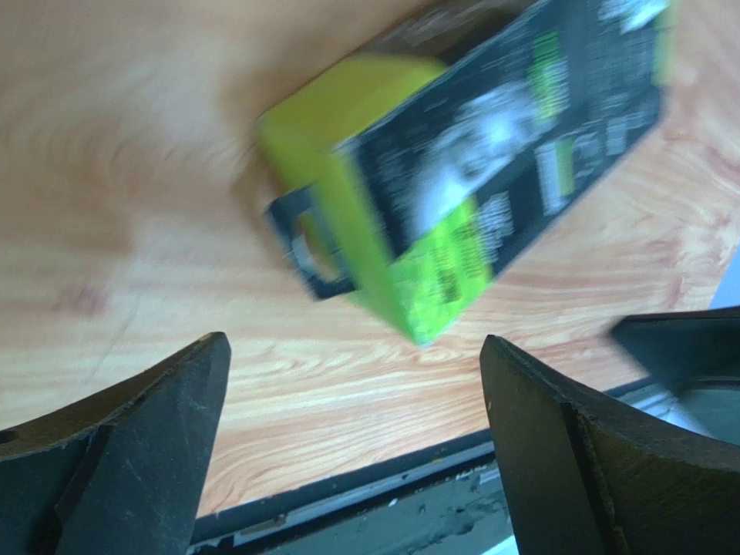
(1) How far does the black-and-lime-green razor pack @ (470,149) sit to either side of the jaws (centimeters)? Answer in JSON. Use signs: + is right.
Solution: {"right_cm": 4.1}
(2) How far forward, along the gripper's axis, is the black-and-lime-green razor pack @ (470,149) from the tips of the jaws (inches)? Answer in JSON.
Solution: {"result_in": 2.7}
